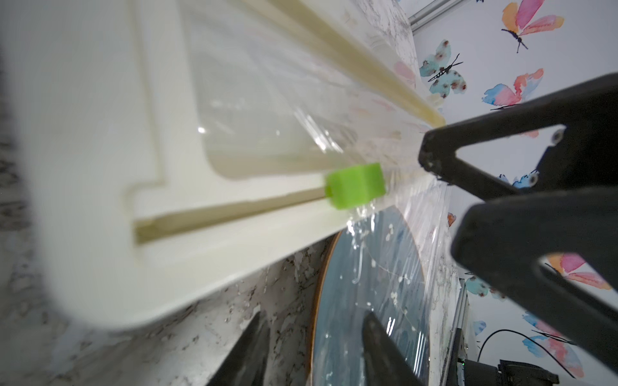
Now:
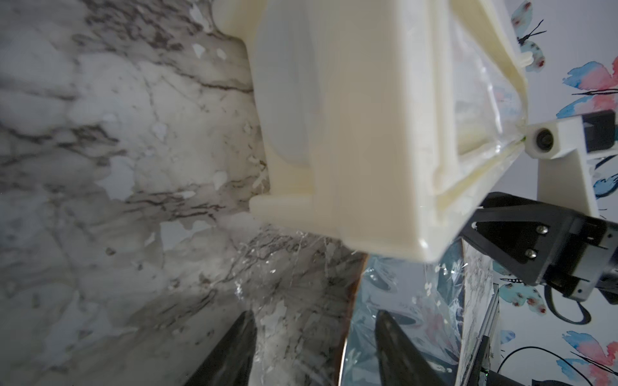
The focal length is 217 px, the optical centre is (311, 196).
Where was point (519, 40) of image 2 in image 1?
[445, 70]
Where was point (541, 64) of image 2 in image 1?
[464, 87]
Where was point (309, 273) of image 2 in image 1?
[281, 279]
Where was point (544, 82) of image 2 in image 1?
[469, 101]
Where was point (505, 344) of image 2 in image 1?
[479, 335]
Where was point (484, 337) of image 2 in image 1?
[457, 329]
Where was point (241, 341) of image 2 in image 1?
on the gripper
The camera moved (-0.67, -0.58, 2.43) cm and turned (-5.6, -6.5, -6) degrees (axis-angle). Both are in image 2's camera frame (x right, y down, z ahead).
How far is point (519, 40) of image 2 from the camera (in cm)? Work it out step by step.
Match in image 1: (445, 70)
Lens distortion: small, but non-square pixels can throw off triangulation
Depth ≈ 49.5 cm
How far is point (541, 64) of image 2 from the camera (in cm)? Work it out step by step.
Match in image 1: (464, 87)
Lens distortion: small, but non-square pixels can throw off triangulation
Depth ≈ 47.9 cm
